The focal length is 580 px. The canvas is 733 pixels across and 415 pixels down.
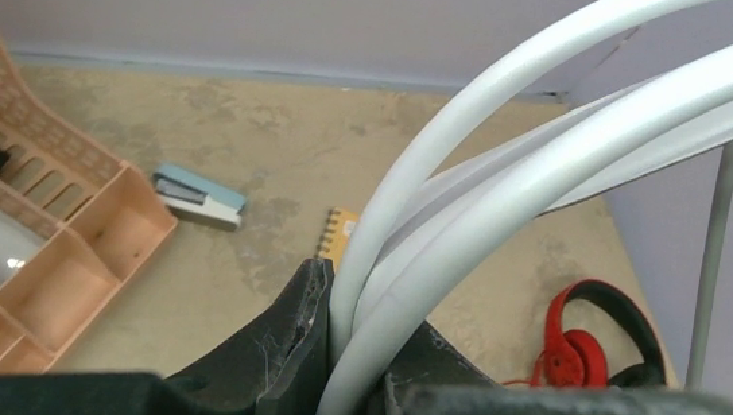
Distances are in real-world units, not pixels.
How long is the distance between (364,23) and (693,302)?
59.1cm

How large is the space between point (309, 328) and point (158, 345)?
529mm

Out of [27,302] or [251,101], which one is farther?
[251,101]

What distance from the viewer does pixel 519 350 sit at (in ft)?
2.39

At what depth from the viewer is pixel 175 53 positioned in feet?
2.37

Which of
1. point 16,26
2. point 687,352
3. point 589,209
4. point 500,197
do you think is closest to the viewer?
point 500,197

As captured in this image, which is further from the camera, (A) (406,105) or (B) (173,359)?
(A) (406,105)

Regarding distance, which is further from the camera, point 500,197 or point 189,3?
point 189,3

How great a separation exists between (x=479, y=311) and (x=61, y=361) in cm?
45.9

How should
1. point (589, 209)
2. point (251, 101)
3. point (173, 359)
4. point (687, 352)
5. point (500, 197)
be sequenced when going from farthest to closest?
point (589, 209) → point (687, 352) → point (251, 101) → point (173, 359) → point (500, 197)

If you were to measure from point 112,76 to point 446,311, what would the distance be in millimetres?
492

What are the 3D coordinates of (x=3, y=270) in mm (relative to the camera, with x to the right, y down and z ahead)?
(-327, 56, 531)

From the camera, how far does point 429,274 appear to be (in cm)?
8.3

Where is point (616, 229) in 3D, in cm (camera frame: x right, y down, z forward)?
(38.8, 3.4, 88.8)

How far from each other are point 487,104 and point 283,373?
54mm

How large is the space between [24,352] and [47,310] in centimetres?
4.1

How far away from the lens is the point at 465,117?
0.10m

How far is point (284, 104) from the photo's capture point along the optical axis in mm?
763

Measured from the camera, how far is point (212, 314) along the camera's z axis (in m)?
0.61

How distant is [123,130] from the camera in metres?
0.66

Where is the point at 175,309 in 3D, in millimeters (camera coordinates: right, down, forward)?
(-193, 102, 599)

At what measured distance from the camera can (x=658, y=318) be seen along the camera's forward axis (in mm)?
847

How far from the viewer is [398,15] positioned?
0.74 metres
